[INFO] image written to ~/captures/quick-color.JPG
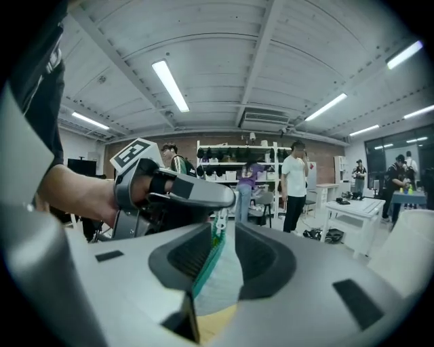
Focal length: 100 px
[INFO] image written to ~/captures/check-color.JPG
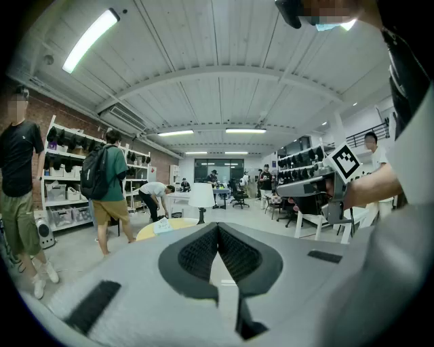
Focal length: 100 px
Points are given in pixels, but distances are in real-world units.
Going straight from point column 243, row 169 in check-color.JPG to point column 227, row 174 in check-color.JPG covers eighty-seven centimetres.
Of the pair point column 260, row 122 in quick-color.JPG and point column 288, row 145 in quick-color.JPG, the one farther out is point column 288, row 145 in quick-color.JPG.
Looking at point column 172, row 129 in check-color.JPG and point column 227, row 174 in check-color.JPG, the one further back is point column 227, row 174 in check-color.JPG.
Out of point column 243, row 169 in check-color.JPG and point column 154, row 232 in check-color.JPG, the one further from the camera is point column 243, row 169 in check-color.JPG.
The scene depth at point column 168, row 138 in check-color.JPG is four hundred fifty centimetres.
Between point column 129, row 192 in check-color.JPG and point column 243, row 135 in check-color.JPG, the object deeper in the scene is point column 243, row 135 in check-color.JPG.
